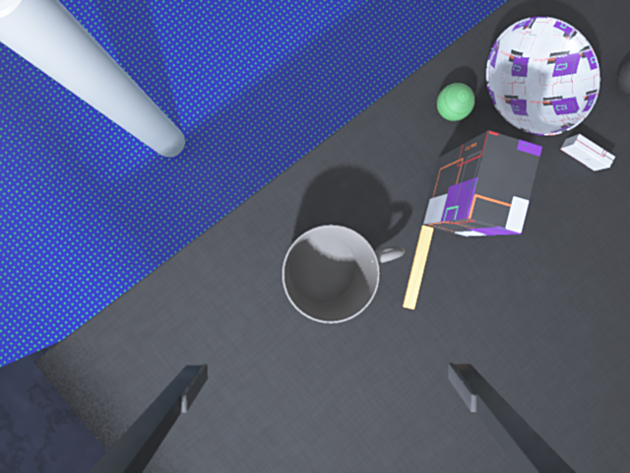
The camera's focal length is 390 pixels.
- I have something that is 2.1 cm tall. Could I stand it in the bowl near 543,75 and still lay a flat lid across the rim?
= yep
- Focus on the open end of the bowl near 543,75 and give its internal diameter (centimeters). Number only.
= 13.8
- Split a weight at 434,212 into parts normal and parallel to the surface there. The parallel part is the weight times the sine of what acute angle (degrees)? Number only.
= 90
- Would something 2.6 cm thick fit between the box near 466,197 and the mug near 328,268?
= yep
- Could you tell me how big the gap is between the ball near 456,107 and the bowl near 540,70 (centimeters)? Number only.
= 1.7
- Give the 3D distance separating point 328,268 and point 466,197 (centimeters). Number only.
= 17.9
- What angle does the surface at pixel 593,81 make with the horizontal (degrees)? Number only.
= 58
